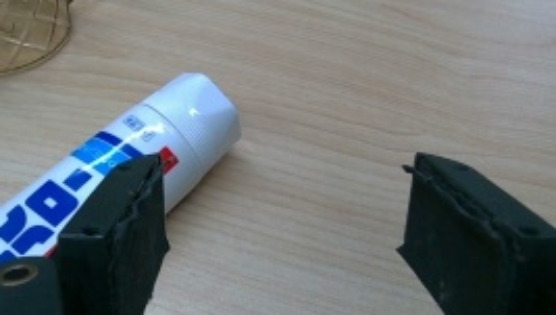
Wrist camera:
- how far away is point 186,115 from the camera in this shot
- approx. 6.6 inches
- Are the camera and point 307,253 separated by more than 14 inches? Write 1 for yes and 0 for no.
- 0
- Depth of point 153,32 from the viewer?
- approx. 9.9 inches
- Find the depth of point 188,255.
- approx. 6.8 inches
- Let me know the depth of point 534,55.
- approx. 9.8 inches
